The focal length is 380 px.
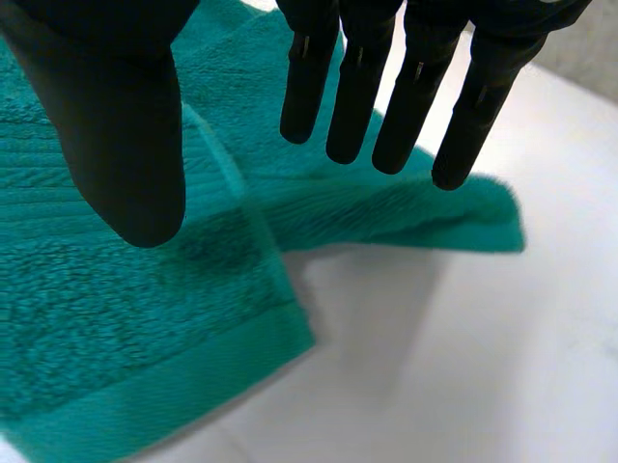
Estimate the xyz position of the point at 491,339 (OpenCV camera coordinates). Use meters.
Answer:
(0.091, 0.054, 0.186)

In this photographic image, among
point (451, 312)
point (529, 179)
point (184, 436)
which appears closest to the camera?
point (184, 436)

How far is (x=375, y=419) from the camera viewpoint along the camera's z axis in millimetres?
152

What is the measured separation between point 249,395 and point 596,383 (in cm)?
17.1

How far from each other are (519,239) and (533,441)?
0.365ft

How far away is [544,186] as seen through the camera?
0.298 metres

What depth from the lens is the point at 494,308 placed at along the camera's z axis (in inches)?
7.71

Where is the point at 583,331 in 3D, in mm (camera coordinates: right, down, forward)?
(149, 55, 202)

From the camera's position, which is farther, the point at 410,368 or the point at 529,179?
the point at 529,179

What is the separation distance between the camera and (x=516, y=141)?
34.3cm

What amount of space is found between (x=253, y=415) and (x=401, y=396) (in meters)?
0.062

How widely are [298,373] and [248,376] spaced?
0.021 m

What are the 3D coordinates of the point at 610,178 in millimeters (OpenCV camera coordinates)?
(272, -44, 336)

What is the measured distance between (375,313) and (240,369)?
2.62 inches

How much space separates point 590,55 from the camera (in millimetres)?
436

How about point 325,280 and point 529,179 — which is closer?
point 325,280

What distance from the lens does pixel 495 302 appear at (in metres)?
0.198

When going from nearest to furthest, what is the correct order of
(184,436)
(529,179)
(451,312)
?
(184,436) → (451,312) → (529,179)

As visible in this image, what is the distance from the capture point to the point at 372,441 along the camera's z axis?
14.7 cm

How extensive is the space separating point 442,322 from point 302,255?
7.5cm

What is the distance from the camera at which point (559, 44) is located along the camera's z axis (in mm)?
449

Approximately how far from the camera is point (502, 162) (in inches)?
12.16

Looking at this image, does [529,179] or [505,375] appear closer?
[505,375]
